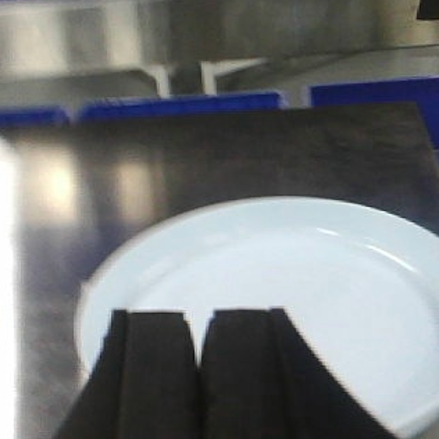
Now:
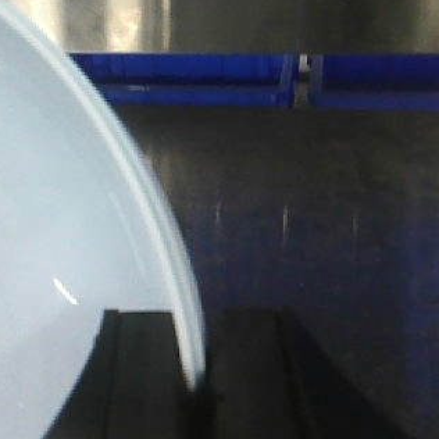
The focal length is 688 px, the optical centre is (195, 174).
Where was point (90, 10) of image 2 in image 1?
[93, 32]
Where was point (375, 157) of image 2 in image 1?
[341, 134]
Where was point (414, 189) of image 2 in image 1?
[373, 149]
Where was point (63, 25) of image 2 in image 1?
[69, 47]
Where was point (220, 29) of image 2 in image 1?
[203, 40]
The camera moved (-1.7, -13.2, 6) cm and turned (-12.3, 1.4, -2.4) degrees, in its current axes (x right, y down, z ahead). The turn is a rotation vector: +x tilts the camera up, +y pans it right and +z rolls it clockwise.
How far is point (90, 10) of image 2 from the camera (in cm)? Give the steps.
Same point in image 1: (93, 32)
Lens distortion: small
Corrected for the turn = (93, 32) rotated by (12.3, -1.4, 2.4) degrees = (77, -138)
Shift in y = -138 - 10 = -148 px
Pixels from centre = -138 - 174 = -312 px
Depth = (focal length × move down - pixels from centre × move ahead) / shift = (688 × (-13.2) - (-312) × 6) / (-148) = (-9081.6 - (-1872)) / (-148) = -7209.6 / (-148) = 48.7 cm
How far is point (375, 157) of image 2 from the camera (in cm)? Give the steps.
Same point in image 1: (341, 134)
Lens distortion: small
Corrected for the turn = (341, 134) rotated by (12.3, -1.4, 2.4) degrees = (333, -12)
Shift in y = -12 - 157 = -169 px
Pixels from centre = -12 - 174 = -186 px
Depth = (focal length × move down - pixels from centre × move ahead) / shift = (688 × (-13.2) - (-186) × 6) / (-169) = (-9081.6 - (-1116)) / (-169) = -7965.6 / (-169) = 47.1 cm
